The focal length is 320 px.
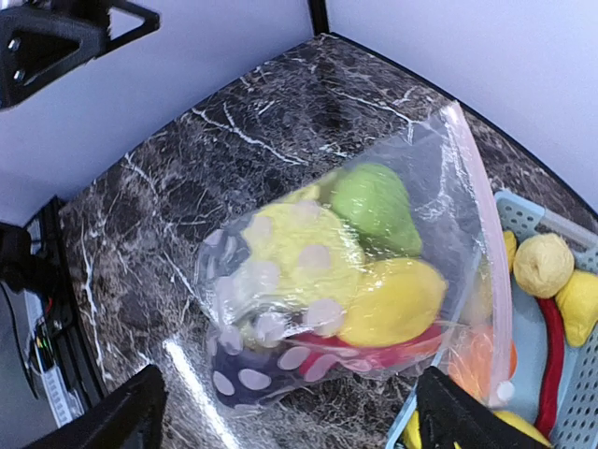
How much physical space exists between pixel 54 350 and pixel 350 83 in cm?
68.3

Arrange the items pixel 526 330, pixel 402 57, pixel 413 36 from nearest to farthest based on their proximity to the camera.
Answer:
pixel 526 330, pixel 413 36, pixel 402 57

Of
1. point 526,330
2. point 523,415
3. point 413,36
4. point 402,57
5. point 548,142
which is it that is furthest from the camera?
point 402,57

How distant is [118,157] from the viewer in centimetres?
60.6

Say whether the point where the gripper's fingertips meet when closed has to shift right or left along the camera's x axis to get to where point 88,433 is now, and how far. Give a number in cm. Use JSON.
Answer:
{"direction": "left", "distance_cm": 4.7}

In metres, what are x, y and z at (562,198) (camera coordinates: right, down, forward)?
(0.404, -0.039, 0.354)

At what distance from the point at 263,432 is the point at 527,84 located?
1.908 feet

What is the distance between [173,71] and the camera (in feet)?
1.81

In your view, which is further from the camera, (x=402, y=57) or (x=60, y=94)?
(x=402, y=57)

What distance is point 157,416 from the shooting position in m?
0.09

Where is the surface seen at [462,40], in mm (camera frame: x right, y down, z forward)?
(275, -295, 404)

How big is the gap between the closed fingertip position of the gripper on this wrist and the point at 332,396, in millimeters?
259

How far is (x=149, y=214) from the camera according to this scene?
0.48 meters

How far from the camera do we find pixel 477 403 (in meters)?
0.07

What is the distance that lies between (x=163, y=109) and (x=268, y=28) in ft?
0.93

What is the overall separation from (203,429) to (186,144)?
451 mm

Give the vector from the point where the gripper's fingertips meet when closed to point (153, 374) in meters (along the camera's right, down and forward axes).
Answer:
(-0.043, -0.005, -0.006)

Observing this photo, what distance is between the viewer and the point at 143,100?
1.830ft

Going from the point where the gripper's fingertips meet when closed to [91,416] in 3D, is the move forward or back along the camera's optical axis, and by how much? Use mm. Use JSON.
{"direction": "back", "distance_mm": 35}

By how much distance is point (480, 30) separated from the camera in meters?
0.36

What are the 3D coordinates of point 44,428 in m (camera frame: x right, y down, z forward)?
(-0.388, 0.321, 0.328)

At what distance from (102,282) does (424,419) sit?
1.600ft

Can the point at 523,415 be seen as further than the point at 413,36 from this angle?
No

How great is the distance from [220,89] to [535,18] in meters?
0.57

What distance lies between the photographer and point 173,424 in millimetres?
320

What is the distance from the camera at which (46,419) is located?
1.102ft

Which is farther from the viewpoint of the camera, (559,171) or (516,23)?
(559,171)
